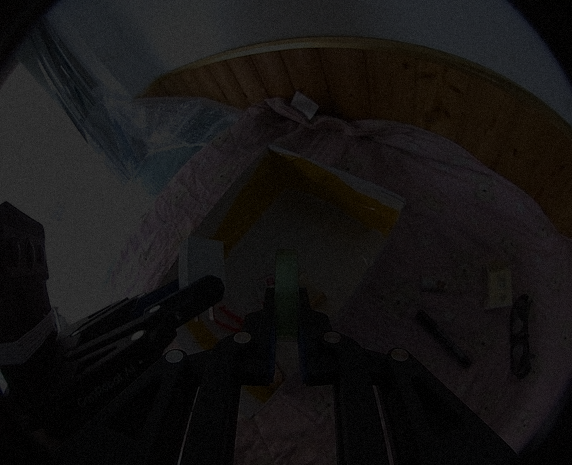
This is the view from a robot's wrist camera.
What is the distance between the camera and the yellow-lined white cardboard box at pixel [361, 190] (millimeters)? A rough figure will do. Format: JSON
{"estimate_mm": 271}
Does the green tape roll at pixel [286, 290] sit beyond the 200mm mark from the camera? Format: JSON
{"estimate": false}
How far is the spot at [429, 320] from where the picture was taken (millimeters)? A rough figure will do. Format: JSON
{"estimate_mm": 250}
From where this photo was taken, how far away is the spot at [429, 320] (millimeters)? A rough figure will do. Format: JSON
{"estimate_mm": 251}
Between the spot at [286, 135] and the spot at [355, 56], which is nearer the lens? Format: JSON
{"estimate": "spot at [355, 56]"}
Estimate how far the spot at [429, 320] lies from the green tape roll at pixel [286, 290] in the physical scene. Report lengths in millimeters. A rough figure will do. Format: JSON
{"estimate_mm": 275}
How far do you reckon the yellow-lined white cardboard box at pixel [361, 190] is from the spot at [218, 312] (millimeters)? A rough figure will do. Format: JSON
{"estimate_mm": 303}
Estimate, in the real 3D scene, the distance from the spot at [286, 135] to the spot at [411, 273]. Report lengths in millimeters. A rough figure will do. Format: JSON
{"estimate_mm": 406}
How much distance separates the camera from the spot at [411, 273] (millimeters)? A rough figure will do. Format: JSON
{"estimate_mm": 297}
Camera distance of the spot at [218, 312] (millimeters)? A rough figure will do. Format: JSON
{"estimate_mm": 361}
